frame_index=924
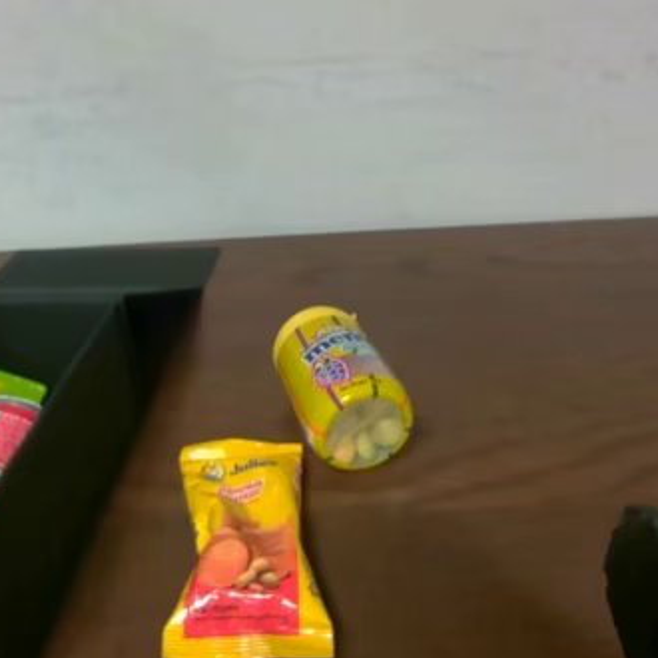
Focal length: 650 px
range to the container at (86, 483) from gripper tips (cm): 25
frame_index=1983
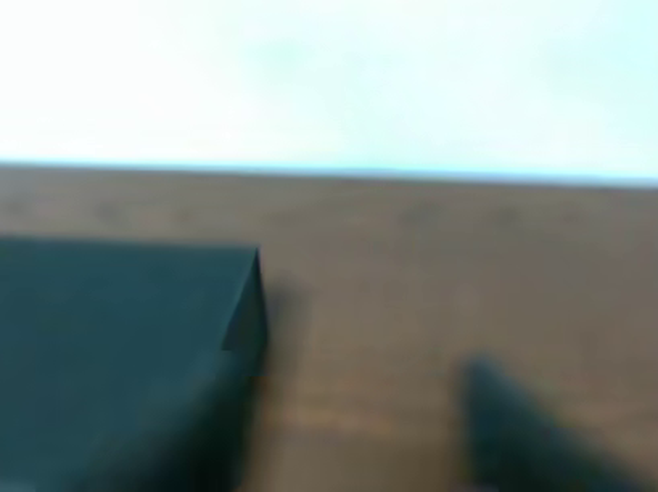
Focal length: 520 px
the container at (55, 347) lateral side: left
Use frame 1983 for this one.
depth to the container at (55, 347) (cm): 29
